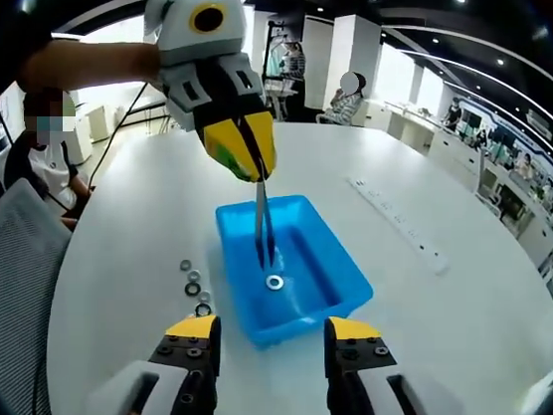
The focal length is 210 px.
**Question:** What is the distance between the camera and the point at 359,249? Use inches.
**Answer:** 11.2 in

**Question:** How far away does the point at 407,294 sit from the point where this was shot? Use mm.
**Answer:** 223 mm

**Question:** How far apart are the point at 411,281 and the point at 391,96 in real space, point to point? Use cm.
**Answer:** 518.7 cm

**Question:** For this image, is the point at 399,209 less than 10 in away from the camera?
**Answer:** no

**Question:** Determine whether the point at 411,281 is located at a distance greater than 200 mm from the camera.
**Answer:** yes

